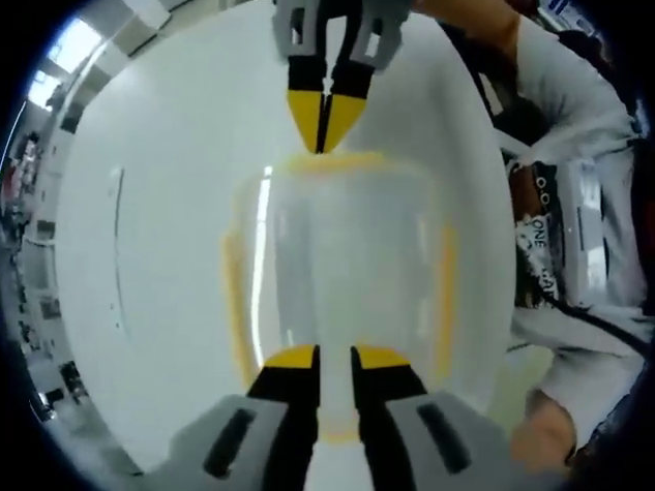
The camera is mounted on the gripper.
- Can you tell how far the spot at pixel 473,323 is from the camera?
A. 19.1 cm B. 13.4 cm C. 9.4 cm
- A.
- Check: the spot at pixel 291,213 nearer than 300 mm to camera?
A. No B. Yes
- B.
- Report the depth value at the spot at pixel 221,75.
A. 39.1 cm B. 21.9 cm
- B.
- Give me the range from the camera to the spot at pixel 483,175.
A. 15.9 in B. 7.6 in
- B.
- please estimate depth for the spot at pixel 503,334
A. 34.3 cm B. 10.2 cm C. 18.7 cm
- C.
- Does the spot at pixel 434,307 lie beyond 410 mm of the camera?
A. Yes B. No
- B.
